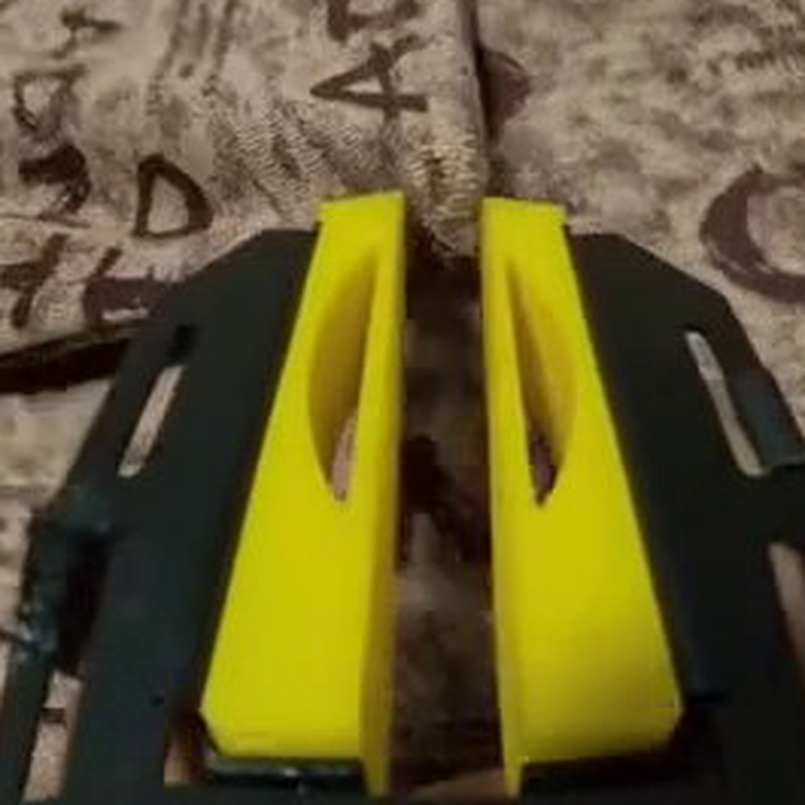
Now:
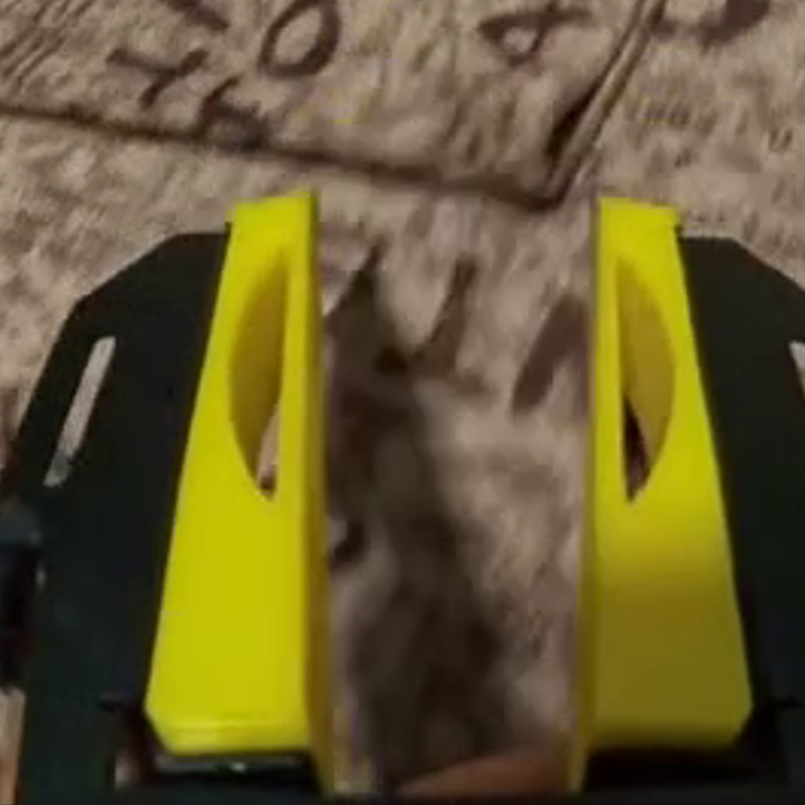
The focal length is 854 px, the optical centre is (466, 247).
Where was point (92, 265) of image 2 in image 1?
out of view
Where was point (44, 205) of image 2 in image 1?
out of view
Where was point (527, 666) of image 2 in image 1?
out of view
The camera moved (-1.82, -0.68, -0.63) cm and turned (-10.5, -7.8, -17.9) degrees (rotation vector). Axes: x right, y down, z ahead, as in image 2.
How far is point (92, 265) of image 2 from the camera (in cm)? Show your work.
In image 1: out of view, so can't triangulate
Estimated depth ≈ 23.8 cm
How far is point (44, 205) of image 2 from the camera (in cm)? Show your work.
In image 1: out of view, so can't triangulate
Estimated depth ≈ 25.1 cm
